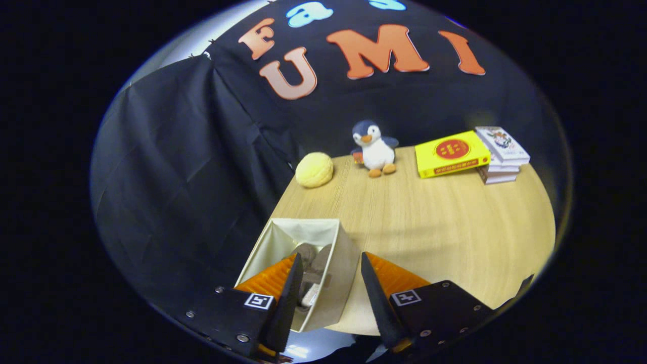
### Sweeping across the image from its left edge, which of the yellow round plush or the yellow book would the gripper draw level with first?
the yellow round plush

### Which statement about distance from the camera is false: the yellow book is nearer or the yellow round plush is nearer?
the yellow round plush is nearer

### If a robot used the yellow book's position as its estimate of where the yellow round plush is, which way would that estimate be off in the image, right or left?
right

### A robot must reject the incorrect claim about distance to the camera. Which does it reject: the yellow round plush is nearer or the yellow book is nearer?
the yellow round plush is nearer

